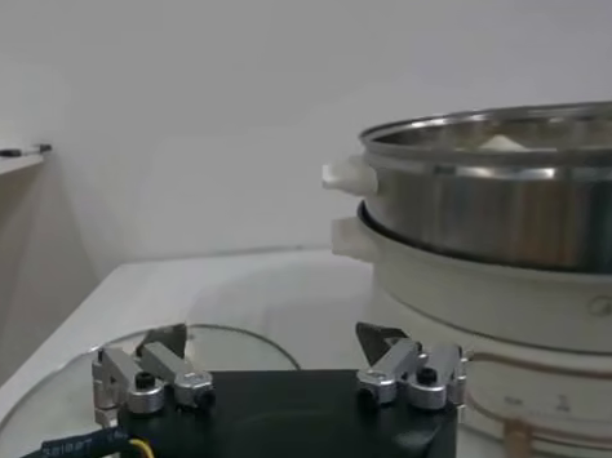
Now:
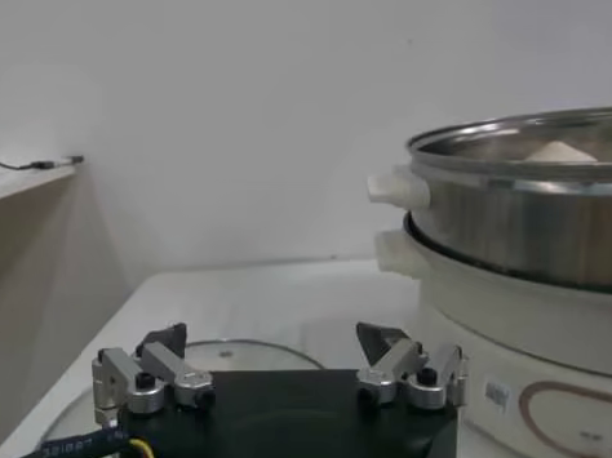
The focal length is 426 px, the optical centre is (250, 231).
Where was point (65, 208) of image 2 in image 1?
[32, 197]
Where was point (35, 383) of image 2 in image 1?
[1, 374]
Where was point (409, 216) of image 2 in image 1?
[363, 204]
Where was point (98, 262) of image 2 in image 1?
[66, 251]
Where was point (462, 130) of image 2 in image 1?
[414, 124]
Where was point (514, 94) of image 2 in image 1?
[469, 92]
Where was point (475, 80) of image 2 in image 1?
[434, 78]
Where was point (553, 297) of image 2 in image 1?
[483, 274]
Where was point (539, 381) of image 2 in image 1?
[472, 352]
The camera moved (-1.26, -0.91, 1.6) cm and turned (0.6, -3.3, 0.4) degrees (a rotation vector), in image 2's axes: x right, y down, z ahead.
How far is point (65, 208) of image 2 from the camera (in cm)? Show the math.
In image 1: (32, 197)
Lens distortion: small
Without the rotation = (32, 197) rotated by (-0.6, 3.3, -0.4) degrees = (62, 204)
Shift in y = 204 − 208 = -4 px, too small to triangulate
Depth by eye ≈ 76.0 cm
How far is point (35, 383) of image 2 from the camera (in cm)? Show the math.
In image 1: (1, 374)
Lens distortion: small
Without the rotation = (1, 374) rotated by (-0.6, 3.3, -0.4) degrees = (33, 376)
Shift in y = 376 − 383 = -7 px, too small to triangulate
Depth by eye ≈ 88.5 cm
